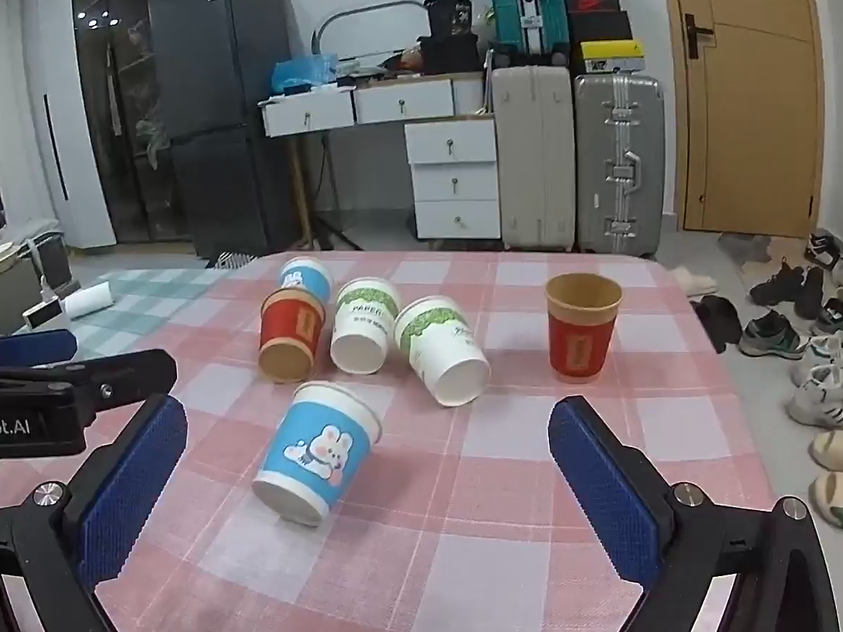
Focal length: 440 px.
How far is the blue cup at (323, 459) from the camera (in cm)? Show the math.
True span ≈ 5.5 cm
Endpoints: (277, 428), (351, 478)
Span in pixels = √((351 − 277)² + (478 − 428)²) = 89 px
Depth = focal length × true span / span in pixels = 440 × 5.5 / 89 = 27.2 cm
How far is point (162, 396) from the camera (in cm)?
10.6
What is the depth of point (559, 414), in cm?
10.6
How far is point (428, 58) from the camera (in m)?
1.581
